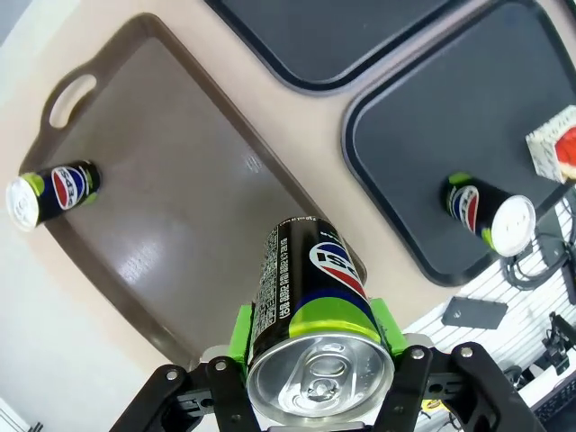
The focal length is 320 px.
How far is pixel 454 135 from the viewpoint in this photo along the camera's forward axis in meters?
0.324

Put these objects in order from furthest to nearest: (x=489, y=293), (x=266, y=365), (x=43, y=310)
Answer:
(x=489, y=293)
(x=43, y=310)
(x=266, y=365)

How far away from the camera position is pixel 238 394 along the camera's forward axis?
8.7 centimetres

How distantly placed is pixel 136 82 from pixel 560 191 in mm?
552

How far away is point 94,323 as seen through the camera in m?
0.418

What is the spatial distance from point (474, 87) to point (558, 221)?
421 millimetres

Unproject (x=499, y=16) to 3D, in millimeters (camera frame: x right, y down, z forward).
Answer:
(243, -255, 268)

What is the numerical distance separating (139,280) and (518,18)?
59.0 cm

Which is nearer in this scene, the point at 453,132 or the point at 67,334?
the point at 453,132

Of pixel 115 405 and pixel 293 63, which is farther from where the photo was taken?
pixel 115 405

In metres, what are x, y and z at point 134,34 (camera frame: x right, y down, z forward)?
(-0.170, -0.210, 0.272)

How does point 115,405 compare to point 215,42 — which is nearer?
point 215,42

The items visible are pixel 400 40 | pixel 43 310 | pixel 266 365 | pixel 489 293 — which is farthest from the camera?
pixel 489 293

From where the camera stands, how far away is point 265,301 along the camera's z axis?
0.126 metres

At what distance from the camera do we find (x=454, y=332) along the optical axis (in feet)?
1.984

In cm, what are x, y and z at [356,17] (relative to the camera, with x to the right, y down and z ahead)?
(6.4, -22.1, 28.0)

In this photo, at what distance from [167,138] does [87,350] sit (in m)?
0.380

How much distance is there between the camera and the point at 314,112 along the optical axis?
1.045ft

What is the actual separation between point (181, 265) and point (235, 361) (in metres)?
0.297

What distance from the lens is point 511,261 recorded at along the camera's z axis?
1.742 feet

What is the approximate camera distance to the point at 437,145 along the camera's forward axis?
0.328m

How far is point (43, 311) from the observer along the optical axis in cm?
41.4

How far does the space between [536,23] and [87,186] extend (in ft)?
1.896
